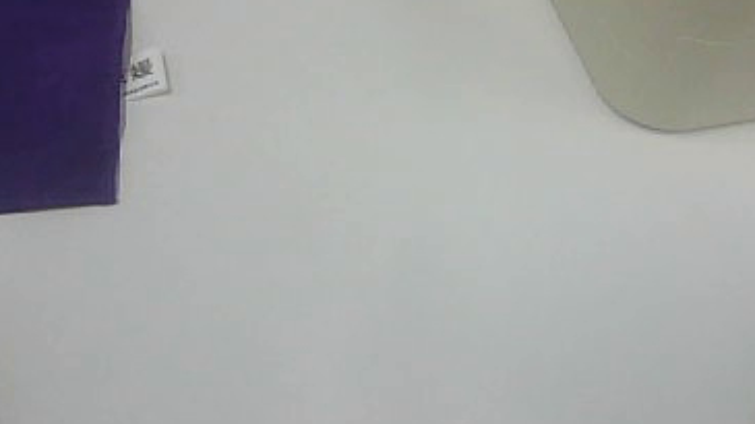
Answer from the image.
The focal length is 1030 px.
**How much further along its pointing direction must the tool tip go to reach the level of the tag at 145,75? A rough figure will do.**
~33 centimetres

**How far sideways must you move the gripper to be aligned with the tag at 145,75? A rough figure will do.**
10 centimetres to the left

